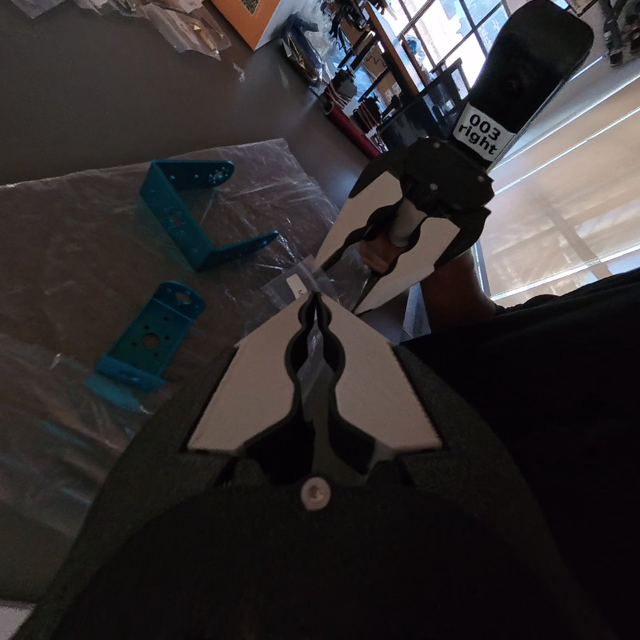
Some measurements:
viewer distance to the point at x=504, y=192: 3633 millimeters
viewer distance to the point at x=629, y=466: 162 millimeters
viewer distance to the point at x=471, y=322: 352 millimeters
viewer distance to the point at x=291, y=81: 359 millimeters
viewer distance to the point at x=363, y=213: 186 millimeters
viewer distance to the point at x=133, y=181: 153 millimeters
